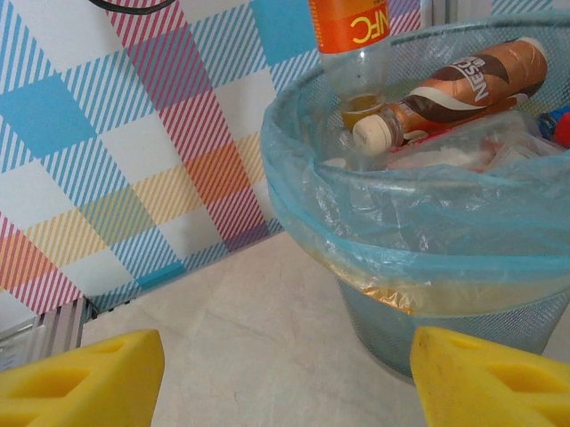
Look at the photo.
Q: Distance from camera: which is greater, the surface at (480, 194) or the worktop @ (232, 311)?
A: The worktop @ (232, 311)
Q: Estimate the real-world distance between the worktop @ (232, 311) and the blue bag liner @ (374, 222). Use cm. Write numbers in words.
A: Thirty-six centimetres
Q: Estimate how far from the lens the blue bag liner @ (374, 222) is. Use cm. Write numbers in words.
A: Nineteen centimetres
